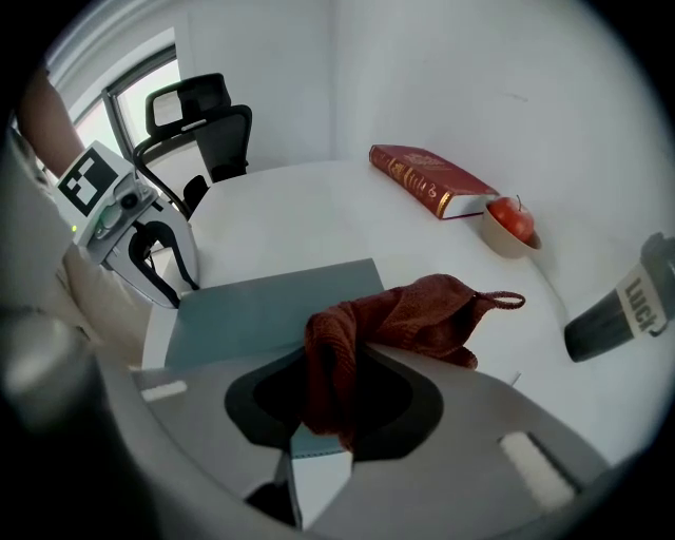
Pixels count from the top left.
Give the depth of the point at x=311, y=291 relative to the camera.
14.5 cm
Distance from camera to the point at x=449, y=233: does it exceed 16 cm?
yes
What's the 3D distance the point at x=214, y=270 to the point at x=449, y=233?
33.7 cm
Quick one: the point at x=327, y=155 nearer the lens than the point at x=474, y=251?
no
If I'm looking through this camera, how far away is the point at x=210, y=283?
15.8 cm
